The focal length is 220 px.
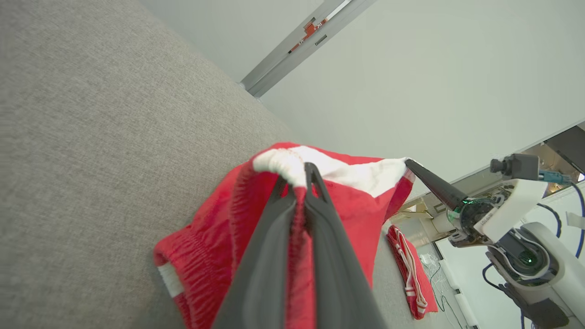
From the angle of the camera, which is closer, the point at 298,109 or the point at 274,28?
the point at 274,28

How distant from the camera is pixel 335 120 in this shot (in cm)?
77.3

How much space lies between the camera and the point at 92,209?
0.115m

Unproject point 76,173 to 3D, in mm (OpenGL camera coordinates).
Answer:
(-118, -9, -117)

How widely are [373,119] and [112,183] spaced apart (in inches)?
30.52

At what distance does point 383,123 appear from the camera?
0.797 metres

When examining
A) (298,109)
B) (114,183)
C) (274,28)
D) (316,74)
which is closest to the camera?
(114,183)

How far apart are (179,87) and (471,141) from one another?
3.460 feet

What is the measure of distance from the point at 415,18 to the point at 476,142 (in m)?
0.604

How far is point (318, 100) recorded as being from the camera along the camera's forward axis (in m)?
0.710

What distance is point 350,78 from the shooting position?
26.25 inches

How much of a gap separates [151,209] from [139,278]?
1.55 inches

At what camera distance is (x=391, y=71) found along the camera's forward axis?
66.1 centimetres

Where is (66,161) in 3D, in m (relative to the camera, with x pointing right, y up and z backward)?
(-0.123, -0.003, -0.116)

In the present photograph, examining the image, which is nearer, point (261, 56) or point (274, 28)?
point (274, 28)

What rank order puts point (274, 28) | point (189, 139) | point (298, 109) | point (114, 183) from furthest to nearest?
point (298, 109) → point (274, 28) → point (189, 139) → point (114, 183)

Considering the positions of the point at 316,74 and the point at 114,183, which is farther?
the point at 316,74

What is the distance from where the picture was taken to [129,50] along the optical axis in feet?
0.632

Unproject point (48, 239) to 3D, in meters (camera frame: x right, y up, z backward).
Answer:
(-0.112, -0.038, -0.096)

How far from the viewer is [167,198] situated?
5.92 inches

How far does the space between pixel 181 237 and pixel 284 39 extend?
56.3cm

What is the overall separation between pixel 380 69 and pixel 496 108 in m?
0.506

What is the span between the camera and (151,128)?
0.168 meters
